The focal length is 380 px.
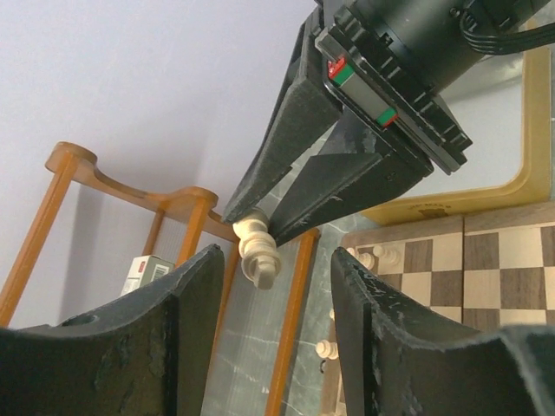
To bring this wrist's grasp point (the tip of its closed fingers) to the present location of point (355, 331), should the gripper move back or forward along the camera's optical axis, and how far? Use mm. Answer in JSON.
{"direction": "back", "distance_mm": 58}

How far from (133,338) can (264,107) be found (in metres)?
0.631

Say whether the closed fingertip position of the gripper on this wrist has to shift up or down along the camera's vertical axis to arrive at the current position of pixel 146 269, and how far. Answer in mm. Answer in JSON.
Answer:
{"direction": "down", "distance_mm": 49}

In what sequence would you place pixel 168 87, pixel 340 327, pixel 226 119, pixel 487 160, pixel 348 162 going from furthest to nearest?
pixel 226 119 > pixel 168 87 > pixel 487 160 > pixel 348 162 > pixel 340 327

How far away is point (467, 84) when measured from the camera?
0.400 m

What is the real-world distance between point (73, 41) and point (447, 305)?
0.540 meters

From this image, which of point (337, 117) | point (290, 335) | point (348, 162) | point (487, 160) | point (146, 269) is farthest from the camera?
point (290, 335)

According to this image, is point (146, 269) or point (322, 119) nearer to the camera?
point (322, 119)

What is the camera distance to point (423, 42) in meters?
0.141

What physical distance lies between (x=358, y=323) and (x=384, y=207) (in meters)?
0.295

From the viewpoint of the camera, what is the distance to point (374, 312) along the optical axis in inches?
3.26

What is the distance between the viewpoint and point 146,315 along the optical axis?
0.080 metres

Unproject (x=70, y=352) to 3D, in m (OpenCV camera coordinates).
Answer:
(-0.026, 0.018, 0.047)

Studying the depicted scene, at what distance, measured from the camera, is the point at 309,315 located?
1.520 feet

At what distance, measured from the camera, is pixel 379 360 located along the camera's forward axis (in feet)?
0.220

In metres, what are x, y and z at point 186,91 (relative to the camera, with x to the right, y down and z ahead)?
(-0.139, -0.180, 0.584)

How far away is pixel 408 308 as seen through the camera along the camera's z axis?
85mm

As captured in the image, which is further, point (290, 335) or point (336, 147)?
point (290, 335)

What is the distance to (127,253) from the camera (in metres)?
0.535

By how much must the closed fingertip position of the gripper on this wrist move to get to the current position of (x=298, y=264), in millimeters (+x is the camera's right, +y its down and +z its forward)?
(28, 54, 327)

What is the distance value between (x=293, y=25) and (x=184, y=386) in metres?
0.712

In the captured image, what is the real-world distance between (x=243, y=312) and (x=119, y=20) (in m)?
0.453

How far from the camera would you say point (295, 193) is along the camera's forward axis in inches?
7.18

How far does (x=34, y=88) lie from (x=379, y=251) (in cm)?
46.0

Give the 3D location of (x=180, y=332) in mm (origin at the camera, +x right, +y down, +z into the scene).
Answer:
(-24, 31, 92)

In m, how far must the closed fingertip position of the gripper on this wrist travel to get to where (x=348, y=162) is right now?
0.052

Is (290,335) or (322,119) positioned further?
(290,335)
